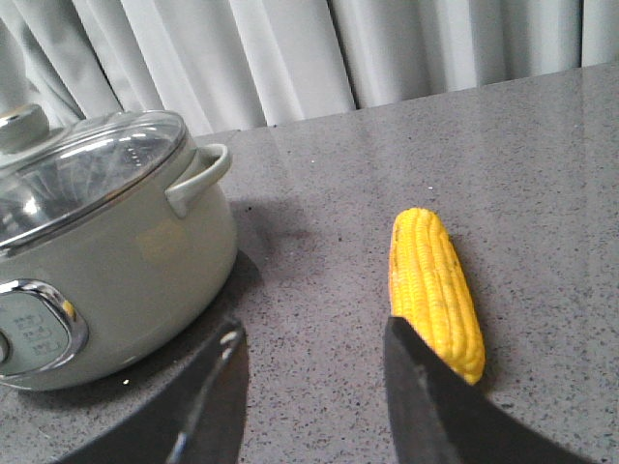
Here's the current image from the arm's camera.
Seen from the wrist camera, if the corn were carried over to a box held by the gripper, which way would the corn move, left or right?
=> left
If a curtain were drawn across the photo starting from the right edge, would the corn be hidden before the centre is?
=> yes
